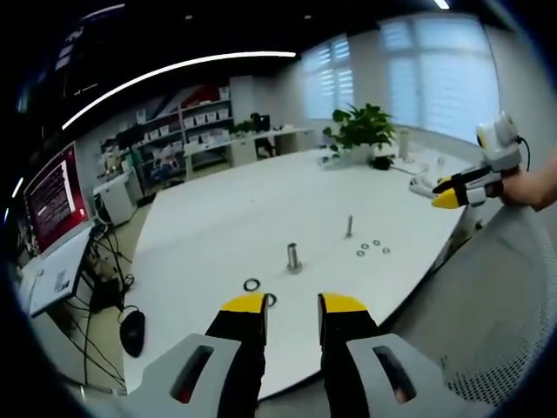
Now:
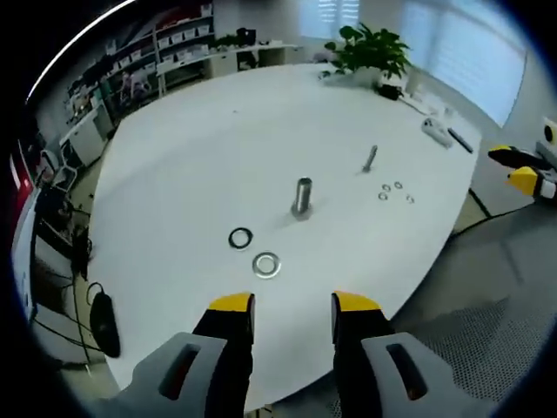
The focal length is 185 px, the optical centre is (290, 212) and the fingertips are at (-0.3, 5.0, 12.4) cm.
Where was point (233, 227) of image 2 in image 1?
[246, 279]
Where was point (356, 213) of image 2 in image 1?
[336, 267]
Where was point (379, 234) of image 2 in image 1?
[355, 280]
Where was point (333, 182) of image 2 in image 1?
[321, 247]
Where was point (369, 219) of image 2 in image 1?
[347, 270]
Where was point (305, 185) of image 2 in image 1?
[293, 248]
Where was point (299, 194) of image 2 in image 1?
[290, 255]
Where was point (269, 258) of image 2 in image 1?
[270, 297]
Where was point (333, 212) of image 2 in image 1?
[320, 267]
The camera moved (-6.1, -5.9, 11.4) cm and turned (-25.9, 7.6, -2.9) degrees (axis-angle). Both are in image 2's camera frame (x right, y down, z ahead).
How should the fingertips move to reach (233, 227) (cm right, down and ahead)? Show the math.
Same point in image 1: (246, 279)
Lens distortion: too large to triangulate
Depth by eye ≈ 26.5 cm
Right of the camera ≈ -8.4 cm
Down from the camera ≈ 2.3 cm
From the fingertips = (right, down, depth) − fingertips = (-8.4, 2.3, 26.5) − (-0.3, 5.0, 12.4) = (-8.1, -2.7, 14.1) cm
Would closing now pinch that exact spot? no
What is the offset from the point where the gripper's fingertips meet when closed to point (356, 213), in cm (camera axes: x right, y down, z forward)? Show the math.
Same point in image 1: (336, 267)
Lens distortion: small
Without the rotation = (336, 267) rotated by (25.9, -7.6, 2.9) degrees = (309, 183)
Disparity in x = 309 − 356 = -47 px
Pixels from centre = 309 − 290 = 19 px
Depth = (focal length × move right − pixels from centre × move ahead) / disparity = (185 × (-6.1) − 19 × 11.4) / (-47) = (-1128.5 − 216.6) / (-47) = -1345.1 / (-47) = 28.6 cm
Right of the camera ≈ 10.8 cm
Down from the camera ≈ 0.2 cm
From the fingertips = (right, down, depth) − fingertips = (10.8, 0.2, 28.6) − (-0.3, 5.0, 12.4) = (11.1, -4.8, 16.2) cm
Would closing now pinch that exact spot? no
